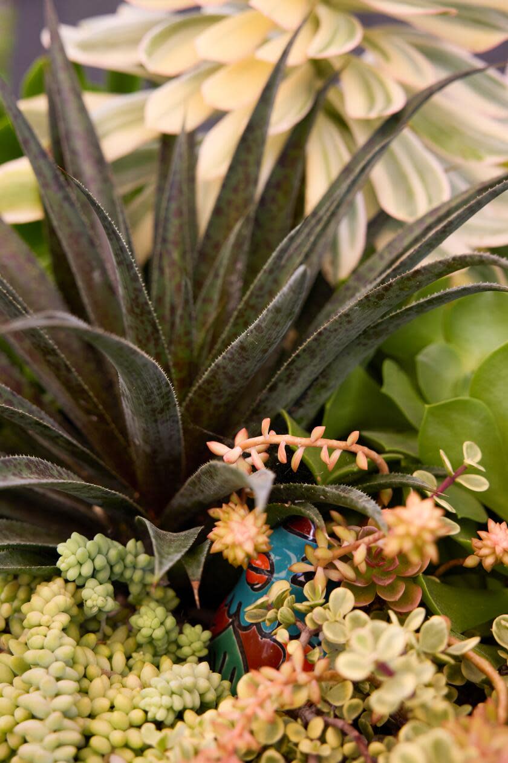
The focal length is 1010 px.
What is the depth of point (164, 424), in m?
0.450
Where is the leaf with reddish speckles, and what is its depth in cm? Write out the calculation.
Location: (175, 234)
Edge pixels: (170, 349), (184, 132)
Apparent size = √((184 - 170)² + (349 - 132)²) = 217 px
True size ≈ 11.5 cm
Depth = focal length × true size / apparent size = 1010 × 11.5 / 217 = 53.5 cm
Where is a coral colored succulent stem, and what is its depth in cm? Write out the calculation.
Location: (315, 445)
Edge pixels: (236, 443), (385, 461)
Apparent size = √((385 - 236)² + (461 - 443)²) = 150 px
True size ≈ 6.0 cm
Depth = focal length × true size / apparent size = 1010 × 6.0 / 150 = 40.4 cm
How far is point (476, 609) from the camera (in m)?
0.453
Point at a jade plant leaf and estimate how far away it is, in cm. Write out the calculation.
Location: (402, 392)
Edge pixels: (384, 361), (420, 423)
Apparent size = √((420 - 384)² + (423 - 361)²) = 72 px
True size ≈ 3.6 cm
Depth = focal length × true size / apparent size = 1010 × 3.6 / 72 = 50.5 cm
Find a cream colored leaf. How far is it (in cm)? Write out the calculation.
Location: (319, 181)
Edge pixels: (319, 114), (346, 275)
Apparent size = √((346 - 319)² + (275 - 114)²) = 163 px
True size ≈ 9.1 cm
Depth = focal length × true size / apparent size = 1010 × 9.1 / 163 = 56.4 cm
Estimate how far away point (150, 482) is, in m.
0.486
